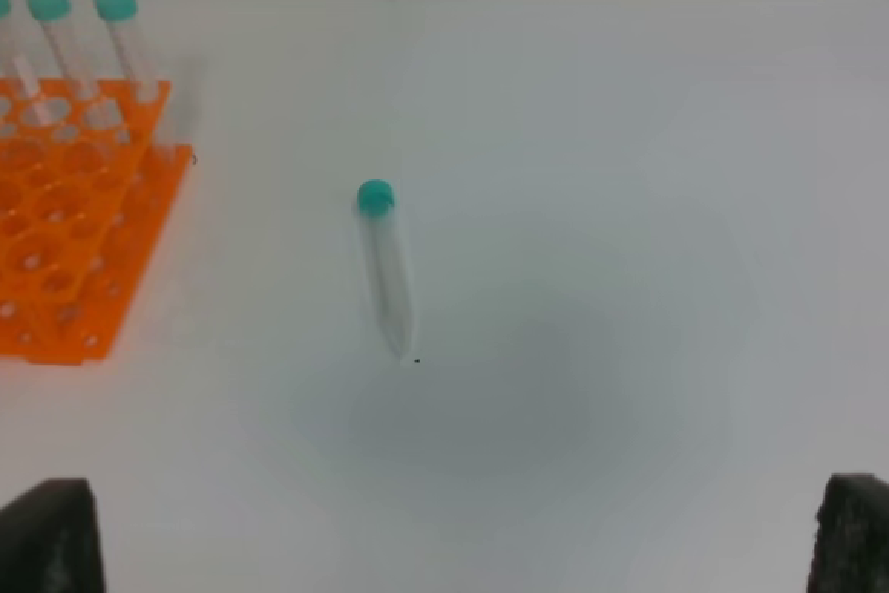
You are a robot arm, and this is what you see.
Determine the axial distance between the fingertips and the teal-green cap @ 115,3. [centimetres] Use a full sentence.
The forward distance from the fingertips along the gripper's axis to the teal-green cap @ 115,3 is 41.1 cm.

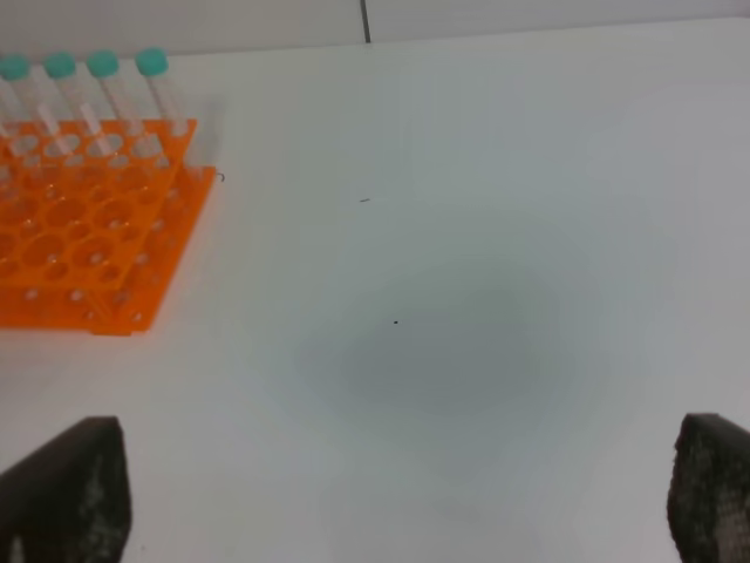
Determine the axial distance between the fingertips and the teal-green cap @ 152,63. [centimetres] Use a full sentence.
The forward distance from the fingertips along the gripper's axis to the teal-green cap @ 152,63 is 41.5 cm.

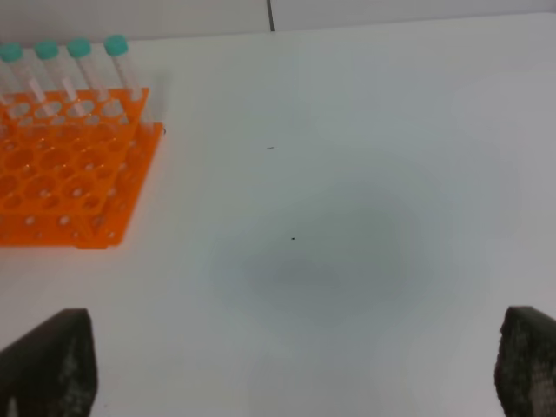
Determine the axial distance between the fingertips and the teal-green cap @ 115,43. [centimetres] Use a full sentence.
The forward distance from the fingertips along the gripper's axis to the teal-green cap @ 115,43 is 41.6 cm.

